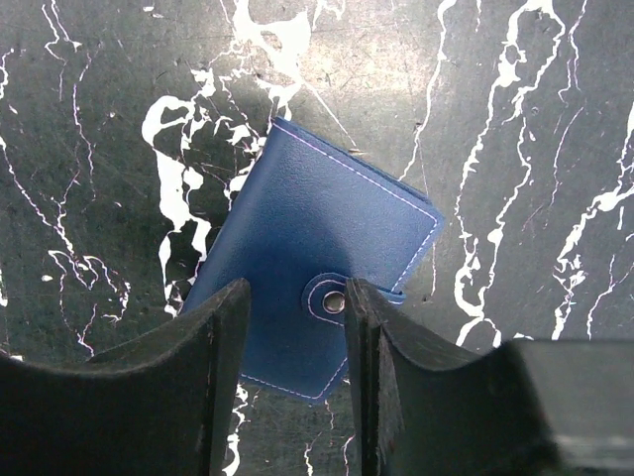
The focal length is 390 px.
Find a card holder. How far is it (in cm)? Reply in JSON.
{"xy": [317, 248], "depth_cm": 15.2}
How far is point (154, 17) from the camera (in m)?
0.13
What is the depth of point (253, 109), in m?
0.15
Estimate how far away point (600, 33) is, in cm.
15.5
